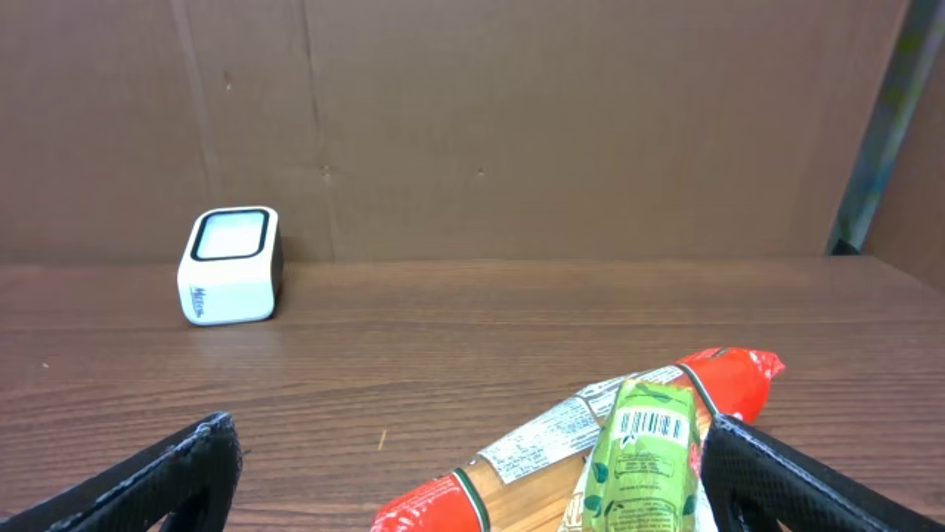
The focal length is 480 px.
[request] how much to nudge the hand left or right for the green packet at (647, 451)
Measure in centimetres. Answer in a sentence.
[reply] Seen from the wrist camera, the green packet at (647, 451) is offset from the fingertips by 8.3 centimeters right.
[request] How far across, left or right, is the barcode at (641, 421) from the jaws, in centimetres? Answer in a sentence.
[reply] The side-to-side move that centers the gripper on the barcode at (641, 421) is 8.6 centimeters right.
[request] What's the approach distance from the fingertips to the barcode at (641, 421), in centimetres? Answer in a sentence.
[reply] The fingertips would come level with the barcode at (641, 421) after a forward move of 11.4 centimeters.
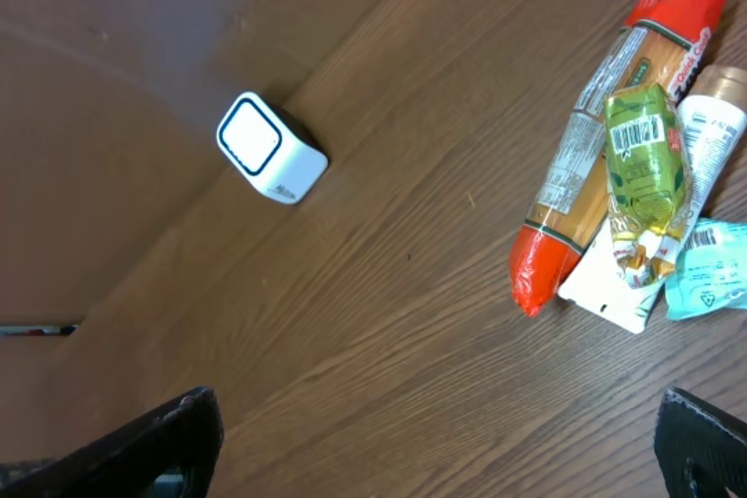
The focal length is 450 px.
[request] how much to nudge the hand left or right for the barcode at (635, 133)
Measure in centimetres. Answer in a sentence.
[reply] Seen from the wrist camera, the barcode at (635, 133) is offset from the fingertips by 13.7 centimeters right.
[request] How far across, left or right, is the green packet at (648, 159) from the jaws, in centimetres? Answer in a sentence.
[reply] The side-to-side move that centers the gripper on the green packet at (648, 159) is 14.3 centimeters right.
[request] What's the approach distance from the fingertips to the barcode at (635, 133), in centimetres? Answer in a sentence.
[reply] The fingertips would come level with the barcode at (635, 133) after a forward move of 24.4 centimeters.
